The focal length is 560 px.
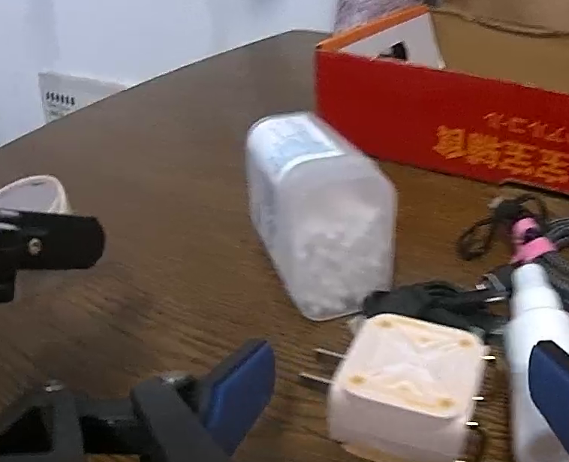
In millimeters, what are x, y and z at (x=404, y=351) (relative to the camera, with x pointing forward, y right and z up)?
(173, 38, -39)

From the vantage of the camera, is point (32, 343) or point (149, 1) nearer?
point (32, 343)

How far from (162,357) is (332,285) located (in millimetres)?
76

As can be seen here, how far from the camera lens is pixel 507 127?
12.14 inches

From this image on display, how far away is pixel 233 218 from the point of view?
0.31 m

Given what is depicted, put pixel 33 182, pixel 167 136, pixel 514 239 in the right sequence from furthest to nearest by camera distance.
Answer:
pixel 167 136, pixel 514 239, pixel 33 182

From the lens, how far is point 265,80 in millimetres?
538

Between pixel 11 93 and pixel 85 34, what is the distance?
0.44 meters

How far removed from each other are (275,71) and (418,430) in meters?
0.46

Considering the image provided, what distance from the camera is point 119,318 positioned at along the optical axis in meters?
0.24

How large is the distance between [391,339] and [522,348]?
4.8 cm

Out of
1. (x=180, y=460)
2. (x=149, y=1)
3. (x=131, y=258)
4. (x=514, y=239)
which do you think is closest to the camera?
(x=180, y=460)

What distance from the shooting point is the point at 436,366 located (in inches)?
6.53

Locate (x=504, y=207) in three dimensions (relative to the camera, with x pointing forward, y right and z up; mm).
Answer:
(263, 109, 12)

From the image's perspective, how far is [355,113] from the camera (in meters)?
0.36

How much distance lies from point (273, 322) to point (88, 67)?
104.8 cm

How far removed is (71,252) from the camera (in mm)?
168

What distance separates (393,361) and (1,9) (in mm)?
1470

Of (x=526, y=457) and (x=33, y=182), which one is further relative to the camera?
(x=33, y=182)

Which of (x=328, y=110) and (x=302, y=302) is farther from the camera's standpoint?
(x=328, y=110)

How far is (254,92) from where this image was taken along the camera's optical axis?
1.664 ft

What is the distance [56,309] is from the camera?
249mm

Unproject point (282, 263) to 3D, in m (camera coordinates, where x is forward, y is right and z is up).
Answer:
(0.239, -0.001, -0.014)
